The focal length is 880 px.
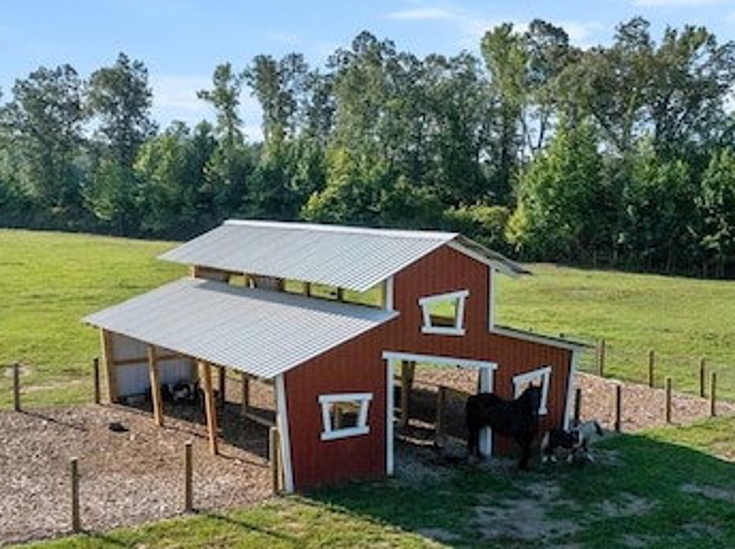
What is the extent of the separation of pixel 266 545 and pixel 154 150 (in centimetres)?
6981

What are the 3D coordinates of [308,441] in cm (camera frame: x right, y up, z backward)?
(-103, -291, -1546)

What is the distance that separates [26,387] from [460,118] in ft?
184

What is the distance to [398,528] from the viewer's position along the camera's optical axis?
539 inches

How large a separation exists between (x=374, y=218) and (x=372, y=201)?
156 centimetres

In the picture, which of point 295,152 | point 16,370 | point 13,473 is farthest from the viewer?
point 295,152

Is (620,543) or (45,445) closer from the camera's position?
(620,543)

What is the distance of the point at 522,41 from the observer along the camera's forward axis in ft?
243

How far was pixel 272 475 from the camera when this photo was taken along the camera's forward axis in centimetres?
1538

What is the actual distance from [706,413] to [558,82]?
170ft

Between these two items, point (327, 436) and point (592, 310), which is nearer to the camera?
point (327, 436)

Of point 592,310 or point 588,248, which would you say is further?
point 588,248

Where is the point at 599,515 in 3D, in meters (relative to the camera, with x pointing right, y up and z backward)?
(3.77, -3.93, -14.56)

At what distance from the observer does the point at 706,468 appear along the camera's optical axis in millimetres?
17230

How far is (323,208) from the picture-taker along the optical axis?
6917 centimetres

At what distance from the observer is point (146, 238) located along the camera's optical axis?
75197 millimetres

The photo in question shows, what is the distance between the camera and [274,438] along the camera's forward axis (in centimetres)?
1498

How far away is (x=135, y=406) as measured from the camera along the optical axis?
2113 centimetres

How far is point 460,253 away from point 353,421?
3.99 m

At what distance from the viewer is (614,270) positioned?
5833cm

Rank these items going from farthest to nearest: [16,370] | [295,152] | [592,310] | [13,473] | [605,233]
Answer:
[295,152] → [605,233] → [592,310] → [16,370] → [13,473]

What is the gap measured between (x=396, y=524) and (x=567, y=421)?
6671 mm

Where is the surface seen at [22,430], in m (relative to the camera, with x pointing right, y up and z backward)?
(-7.32, -3.30, -18.61)
